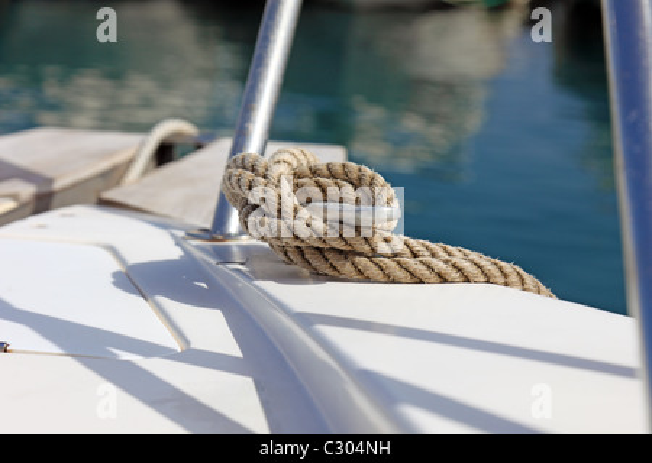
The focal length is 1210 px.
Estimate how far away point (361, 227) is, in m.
1.032
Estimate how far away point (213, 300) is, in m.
1.063
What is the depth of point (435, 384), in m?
0.825
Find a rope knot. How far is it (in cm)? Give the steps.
Position in the image: (347, 223)
Endpoints: (225, 177), (552, 295)
Apparent size = sqrt((552 - 225)^2 + (295 - 177)^2) = 348 px
True size ≈ 30.0 cm
Depth = focal length * true size / apparent size = 1210 * 30.0 / 348 = 104.3 cm
